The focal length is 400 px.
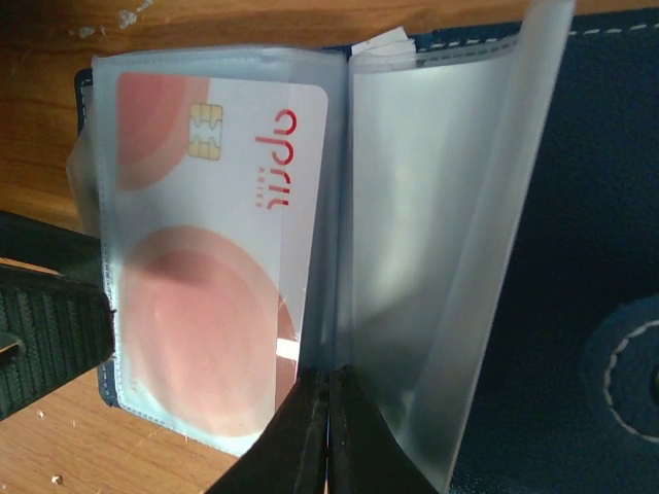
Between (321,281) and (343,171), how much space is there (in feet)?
0.078

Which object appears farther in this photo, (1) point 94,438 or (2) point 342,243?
(1) point 94,438

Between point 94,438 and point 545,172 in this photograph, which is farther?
point 94,438

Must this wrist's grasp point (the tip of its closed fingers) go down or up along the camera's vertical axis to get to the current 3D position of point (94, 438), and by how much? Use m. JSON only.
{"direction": "down", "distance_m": 0.037}

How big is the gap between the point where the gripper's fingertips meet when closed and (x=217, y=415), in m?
0.030

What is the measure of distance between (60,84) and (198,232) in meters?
0.078

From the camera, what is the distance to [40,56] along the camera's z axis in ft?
0.407

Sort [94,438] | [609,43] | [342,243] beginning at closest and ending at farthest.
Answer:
1. [609,43]
2. [342,243]
3. [94,438]

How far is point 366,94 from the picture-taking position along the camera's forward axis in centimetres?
7.9

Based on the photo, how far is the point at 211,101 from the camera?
0.271ft

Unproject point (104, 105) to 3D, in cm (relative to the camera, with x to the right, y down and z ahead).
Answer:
(-5.3, -3.3, 9.4)

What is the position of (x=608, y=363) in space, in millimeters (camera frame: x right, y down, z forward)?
(51, 22, 73)

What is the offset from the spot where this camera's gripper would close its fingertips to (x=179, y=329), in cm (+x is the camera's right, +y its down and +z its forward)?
(-3.8, -1.2, 0.2)

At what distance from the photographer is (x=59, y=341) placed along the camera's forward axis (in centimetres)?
7.5

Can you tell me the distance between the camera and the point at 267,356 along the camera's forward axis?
88 mm

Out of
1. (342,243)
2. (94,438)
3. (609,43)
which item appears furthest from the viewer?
(94,438)

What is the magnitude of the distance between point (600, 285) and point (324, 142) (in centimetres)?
5.6

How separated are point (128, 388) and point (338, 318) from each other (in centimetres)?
6.6

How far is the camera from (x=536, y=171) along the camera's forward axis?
0.237 feet

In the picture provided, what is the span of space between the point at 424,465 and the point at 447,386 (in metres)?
0.021

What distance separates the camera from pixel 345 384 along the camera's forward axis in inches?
3.05

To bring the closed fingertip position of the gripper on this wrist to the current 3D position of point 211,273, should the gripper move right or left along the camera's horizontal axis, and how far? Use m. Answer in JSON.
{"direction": "left", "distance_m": 0.028}

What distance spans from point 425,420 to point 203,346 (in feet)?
0.175

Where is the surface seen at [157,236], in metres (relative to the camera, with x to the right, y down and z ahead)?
(-0.041, -0.002, 0.095)

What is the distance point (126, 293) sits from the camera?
4.07 inches

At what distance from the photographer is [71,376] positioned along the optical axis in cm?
7.8
